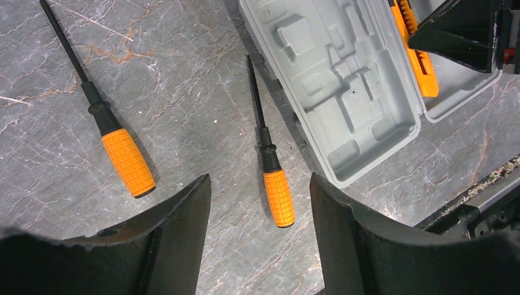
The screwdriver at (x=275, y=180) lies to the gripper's right.
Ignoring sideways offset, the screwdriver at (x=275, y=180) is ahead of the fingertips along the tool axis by 5 cm.
